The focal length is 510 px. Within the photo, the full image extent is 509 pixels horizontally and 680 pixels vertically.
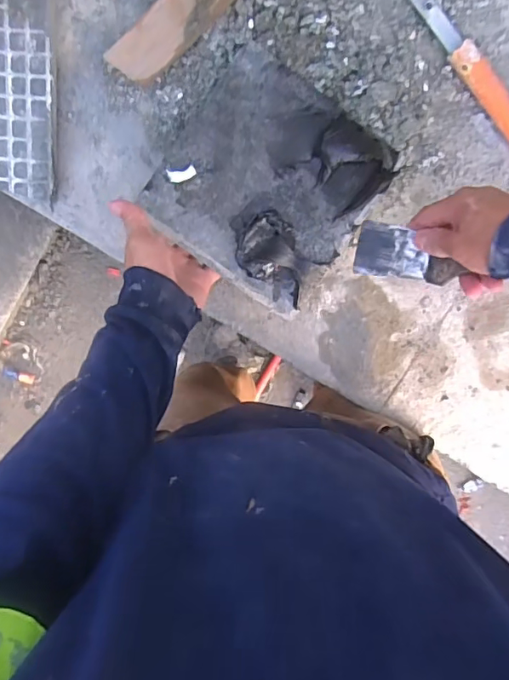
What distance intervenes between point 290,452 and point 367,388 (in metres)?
0.21

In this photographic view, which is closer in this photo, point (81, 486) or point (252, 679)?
point (252, 679)

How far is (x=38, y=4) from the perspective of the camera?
0.51 m

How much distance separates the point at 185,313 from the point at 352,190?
0.21 meters

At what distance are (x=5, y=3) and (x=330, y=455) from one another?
52.8 cm

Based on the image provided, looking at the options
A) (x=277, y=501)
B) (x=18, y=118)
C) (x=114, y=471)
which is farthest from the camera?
(x=18, y=118)

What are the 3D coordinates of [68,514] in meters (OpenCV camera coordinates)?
(-0.119, 0.112, 0.329)

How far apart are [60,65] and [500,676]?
62.5cm

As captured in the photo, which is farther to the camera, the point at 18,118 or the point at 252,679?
the point at 18,118

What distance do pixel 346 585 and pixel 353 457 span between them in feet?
0.45

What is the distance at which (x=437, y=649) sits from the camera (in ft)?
0.76

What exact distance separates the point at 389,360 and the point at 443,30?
330 mm

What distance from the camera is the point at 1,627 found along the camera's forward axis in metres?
0.26

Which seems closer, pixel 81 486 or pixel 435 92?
pixel 81 486

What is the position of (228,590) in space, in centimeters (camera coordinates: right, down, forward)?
(-1.3, 12.6, 25.8)

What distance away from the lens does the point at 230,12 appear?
1.665ft

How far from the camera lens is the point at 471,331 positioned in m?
0.55

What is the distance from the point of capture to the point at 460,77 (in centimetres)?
50.5

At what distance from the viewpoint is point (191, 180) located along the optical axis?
1.661ft

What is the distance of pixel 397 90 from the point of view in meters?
0.52

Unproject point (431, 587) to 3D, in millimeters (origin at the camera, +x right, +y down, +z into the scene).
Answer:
(94, 130, 271)

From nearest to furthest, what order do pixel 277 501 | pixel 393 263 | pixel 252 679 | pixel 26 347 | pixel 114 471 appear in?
pixel 252 679 → pixel 277 501 → pixel 114 471 → pixel 393 263 → pixel 26 347

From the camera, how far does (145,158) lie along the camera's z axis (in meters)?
0.55
